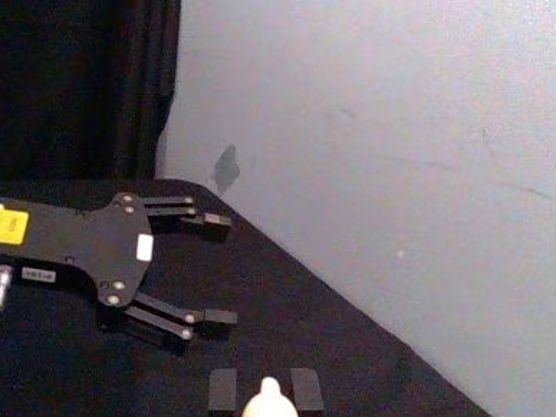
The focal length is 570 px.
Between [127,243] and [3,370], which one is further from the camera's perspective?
[3,370]

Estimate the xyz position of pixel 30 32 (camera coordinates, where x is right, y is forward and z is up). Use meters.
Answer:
(-0.374, 0.828, 0.267)

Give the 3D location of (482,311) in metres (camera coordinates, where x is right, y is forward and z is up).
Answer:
(0.167, 0.477, -0.085)

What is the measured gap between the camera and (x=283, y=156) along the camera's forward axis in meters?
0.69

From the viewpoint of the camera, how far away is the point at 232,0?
765 millimetres

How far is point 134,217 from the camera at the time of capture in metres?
0.34

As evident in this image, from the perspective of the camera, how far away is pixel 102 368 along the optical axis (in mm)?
423

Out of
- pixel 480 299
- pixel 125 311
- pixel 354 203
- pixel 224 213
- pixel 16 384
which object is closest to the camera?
pixel 125 311

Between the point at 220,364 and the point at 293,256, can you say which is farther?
the point at 293,256

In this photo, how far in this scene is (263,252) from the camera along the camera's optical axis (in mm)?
674

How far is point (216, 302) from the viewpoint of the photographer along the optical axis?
21.52 inches

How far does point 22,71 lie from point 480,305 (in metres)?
0.73

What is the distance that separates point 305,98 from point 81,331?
1.167ft

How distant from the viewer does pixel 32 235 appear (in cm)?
30.3

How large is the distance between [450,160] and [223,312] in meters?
0.27

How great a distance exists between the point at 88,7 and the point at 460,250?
0.68 m

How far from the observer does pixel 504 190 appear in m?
0.45

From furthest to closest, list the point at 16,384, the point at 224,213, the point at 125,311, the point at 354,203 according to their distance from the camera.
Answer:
the point at 224,213, the point at 354,203, the point at 16,384, the point at 125,311

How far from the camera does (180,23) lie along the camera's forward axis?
2.953 feet

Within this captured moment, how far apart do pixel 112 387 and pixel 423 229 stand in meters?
0.30

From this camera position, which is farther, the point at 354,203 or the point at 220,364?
the point at 354,203

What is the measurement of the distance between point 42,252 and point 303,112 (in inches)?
16.17

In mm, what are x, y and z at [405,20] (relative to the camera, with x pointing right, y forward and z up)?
(116, 524, 171)
